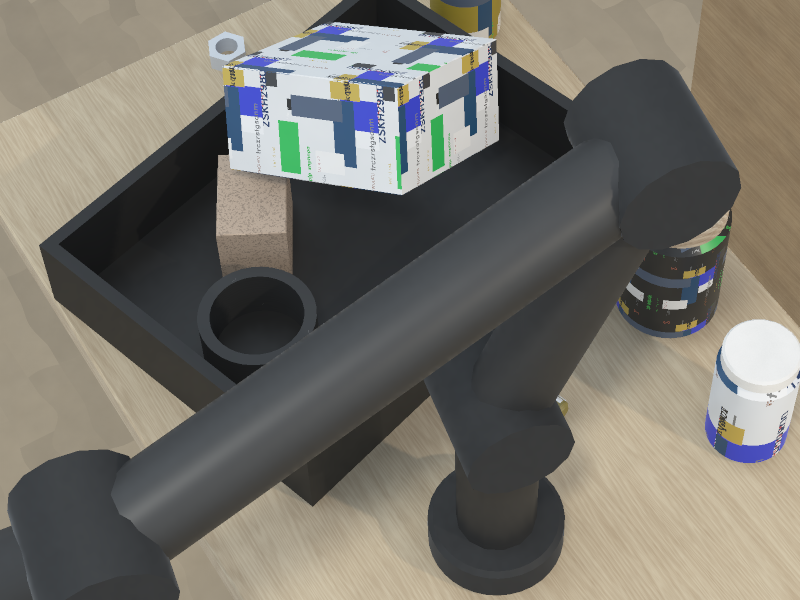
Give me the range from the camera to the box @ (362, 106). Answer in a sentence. The picture puts the box @ (362, 106) at a depth of 155 cm.
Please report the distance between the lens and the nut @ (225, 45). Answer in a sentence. In this image, the depth of the nut @ (225, 45) is roughly 184 cm.
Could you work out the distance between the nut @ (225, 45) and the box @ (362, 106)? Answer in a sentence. In the real scene, the nut @ (225, 45) and the box @ (362, 106) are separated by 33 cm, point to point.
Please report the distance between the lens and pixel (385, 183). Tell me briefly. Measured from the camera, pixel (385, 183) is 157 cm away.
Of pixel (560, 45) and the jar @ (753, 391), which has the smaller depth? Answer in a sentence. For pixel (560, 45) versus the jar @ (753, 391), closer to the camera is the jar @ (753, 391).
